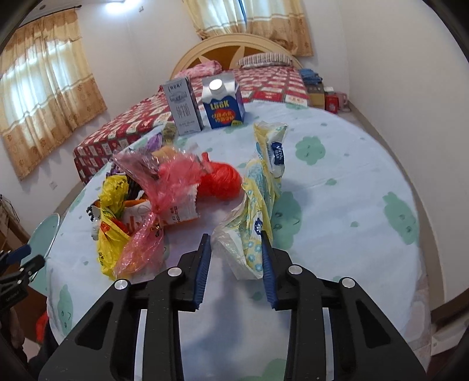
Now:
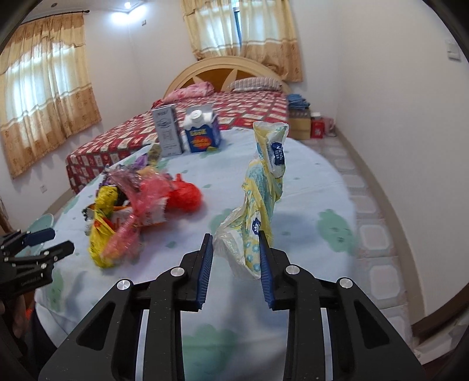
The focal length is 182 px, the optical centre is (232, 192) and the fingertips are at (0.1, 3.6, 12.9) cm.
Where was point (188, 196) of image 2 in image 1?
[225, 180]
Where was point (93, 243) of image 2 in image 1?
[102, 254]
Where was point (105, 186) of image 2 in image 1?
[111, 176]
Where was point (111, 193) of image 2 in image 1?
[120, 185]
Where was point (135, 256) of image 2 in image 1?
[160, 265]
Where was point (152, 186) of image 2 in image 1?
[176, 170]
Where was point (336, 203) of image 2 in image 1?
[394, 184]
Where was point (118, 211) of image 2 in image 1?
[131, 207]
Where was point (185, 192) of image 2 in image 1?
[220, 174]
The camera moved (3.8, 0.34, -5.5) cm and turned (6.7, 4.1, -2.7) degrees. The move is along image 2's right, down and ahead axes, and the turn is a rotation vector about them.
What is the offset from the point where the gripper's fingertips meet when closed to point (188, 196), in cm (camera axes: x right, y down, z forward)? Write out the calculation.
Match in image 1: (225, 180)
Lens distortion: small
With the camera's turn undone = (225, 180) rotated by (-6.7, -4.1, 2.7) degrees = (212, 201)
Shift in x = 212 − 188 = 24 px
Pixels from centre = 212 − 232 = -20 px
Depth = (focal length × move right − pixels from centre × move ahead) / shift = (182 × 3.8 − (-20) × (-5.5)) / 24 = (691.6 − 110) / 24 = 581.6 / 24 = 24.2 cm
Right of the camera ≈ -6.0 cm
Down from the camera ≈ 0.6 cm
Offset = (right, down, depth) − fingertips = (-6.0, 0.6, 24.2) − (0.1, 3.6, 12.9) = (-6.1, -3.0, 11.3) cm
Would closing now pinch that exact spot? no
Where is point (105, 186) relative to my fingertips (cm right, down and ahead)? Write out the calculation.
Match in image 1: (111, 176)
Lens distortion: too large to triangulate
Depth by eye ≈ 20.5 cm
Right of the camera ≈ -17.4 cm
Down from the camera ≈ -0.8 cm
Offset = (right, down, depth) − fingertips = (-17.4, -0.8, 20.5) − (0.1, 3.6, 12.9) = (-17.5, -4.4, 7.6) cm
Would closing now pinch that exact spot? no
